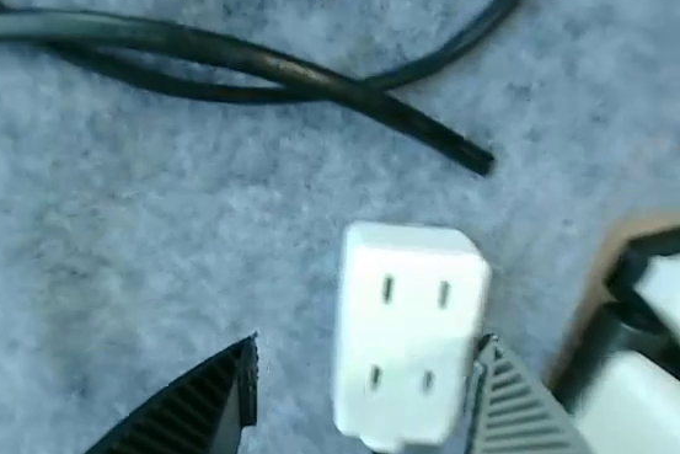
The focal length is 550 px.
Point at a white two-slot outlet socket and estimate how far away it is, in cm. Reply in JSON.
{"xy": [410, 335], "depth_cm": 11.8}
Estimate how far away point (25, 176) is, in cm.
12.3
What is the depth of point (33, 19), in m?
0.101
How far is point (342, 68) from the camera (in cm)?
11.4
